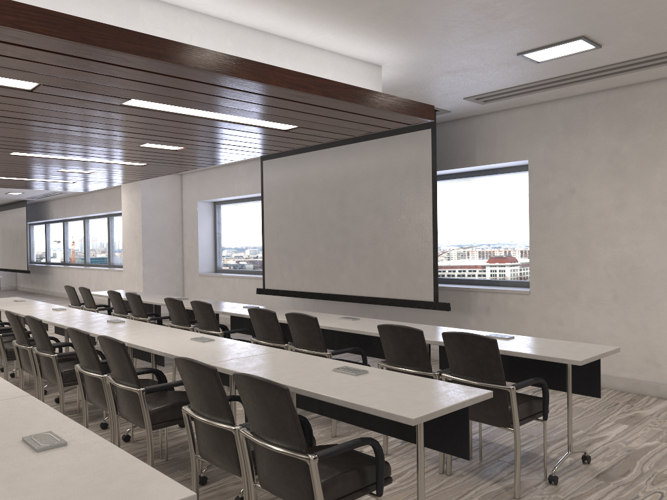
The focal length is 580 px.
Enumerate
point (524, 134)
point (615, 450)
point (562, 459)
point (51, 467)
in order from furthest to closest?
point (524, 134), point (615, 450), point (562, 459), point (51, 467)

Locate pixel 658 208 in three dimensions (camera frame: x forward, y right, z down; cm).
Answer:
(533, 300, -38)

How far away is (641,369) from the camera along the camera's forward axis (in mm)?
5458

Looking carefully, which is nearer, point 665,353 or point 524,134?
point 665,353

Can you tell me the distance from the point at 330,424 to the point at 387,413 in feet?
8.15

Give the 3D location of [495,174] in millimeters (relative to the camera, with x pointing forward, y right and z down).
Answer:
(6975, 1955, -911)

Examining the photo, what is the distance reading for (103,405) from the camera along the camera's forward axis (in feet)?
12.5

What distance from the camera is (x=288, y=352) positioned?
144 inches

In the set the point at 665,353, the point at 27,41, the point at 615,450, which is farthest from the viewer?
the point at 665,353

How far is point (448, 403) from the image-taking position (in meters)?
2.45

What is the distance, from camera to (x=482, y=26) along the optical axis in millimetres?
3927

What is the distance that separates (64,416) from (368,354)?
10.6 ft

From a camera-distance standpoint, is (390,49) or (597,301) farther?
(597,301)

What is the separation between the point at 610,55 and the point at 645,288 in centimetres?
220

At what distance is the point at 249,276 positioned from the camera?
10086mm

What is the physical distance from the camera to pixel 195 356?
3571 millimetres

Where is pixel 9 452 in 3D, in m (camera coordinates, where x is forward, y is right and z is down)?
(1.94, -1.09, 0.68)

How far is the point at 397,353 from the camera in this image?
3.80 m

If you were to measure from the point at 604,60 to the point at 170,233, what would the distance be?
8.87m

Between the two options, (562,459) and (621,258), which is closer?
(562,459)

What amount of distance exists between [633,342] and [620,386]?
45 cm

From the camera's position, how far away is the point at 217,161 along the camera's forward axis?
22.6ft

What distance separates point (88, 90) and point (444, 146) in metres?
4.47
